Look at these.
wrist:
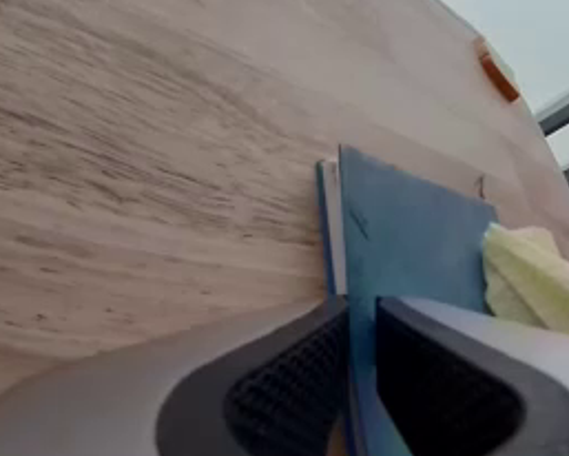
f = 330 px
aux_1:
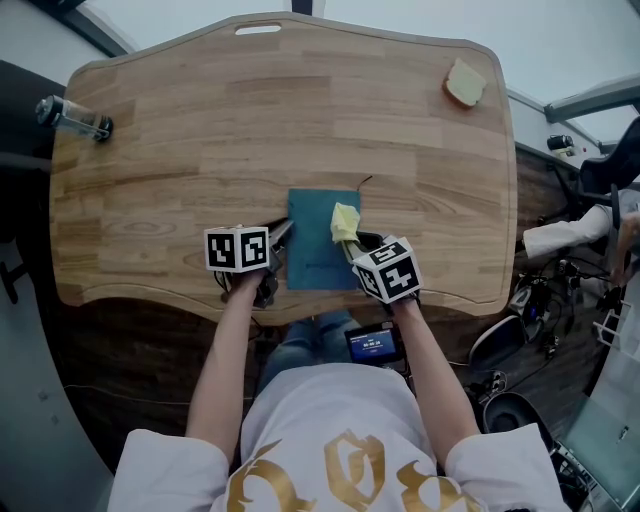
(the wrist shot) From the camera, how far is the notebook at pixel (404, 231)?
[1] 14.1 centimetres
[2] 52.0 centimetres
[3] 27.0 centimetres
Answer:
1
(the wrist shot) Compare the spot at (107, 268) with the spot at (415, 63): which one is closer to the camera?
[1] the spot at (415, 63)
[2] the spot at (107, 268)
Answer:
2
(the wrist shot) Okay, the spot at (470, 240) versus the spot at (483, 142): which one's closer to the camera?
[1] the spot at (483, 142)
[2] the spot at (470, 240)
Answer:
2
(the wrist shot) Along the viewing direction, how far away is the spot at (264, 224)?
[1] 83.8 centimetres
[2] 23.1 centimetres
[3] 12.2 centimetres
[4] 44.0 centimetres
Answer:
3
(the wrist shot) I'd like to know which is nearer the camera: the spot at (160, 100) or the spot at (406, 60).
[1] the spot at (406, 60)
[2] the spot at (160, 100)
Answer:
2
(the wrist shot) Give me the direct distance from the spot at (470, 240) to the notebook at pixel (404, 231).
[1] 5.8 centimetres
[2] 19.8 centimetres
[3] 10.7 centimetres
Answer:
1
